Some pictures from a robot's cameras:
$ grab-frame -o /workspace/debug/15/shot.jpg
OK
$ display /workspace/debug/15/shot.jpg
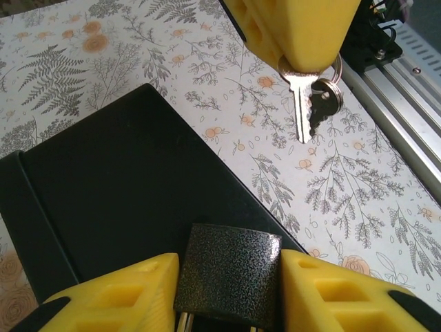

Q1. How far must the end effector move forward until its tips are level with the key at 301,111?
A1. 2.4 cm

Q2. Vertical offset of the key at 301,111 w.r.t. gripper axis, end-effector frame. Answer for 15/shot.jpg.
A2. 4.8 cm up

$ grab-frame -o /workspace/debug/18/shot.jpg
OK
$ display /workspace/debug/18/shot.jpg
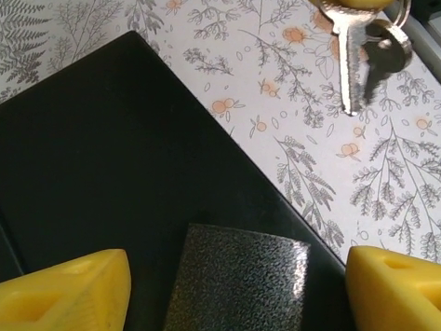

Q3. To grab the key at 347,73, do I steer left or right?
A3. Right

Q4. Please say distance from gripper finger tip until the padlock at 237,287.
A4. 0.7 cm

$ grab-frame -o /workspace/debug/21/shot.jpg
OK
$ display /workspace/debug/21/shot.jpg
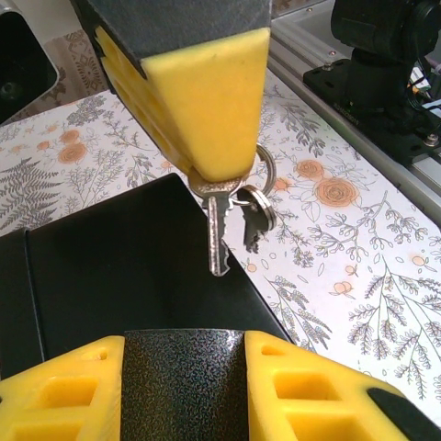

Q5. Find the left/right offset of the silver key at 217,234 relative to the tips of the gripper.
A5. 0.9 cm right

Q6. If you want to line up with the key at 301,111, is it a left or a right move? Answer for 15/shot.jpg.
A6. Right

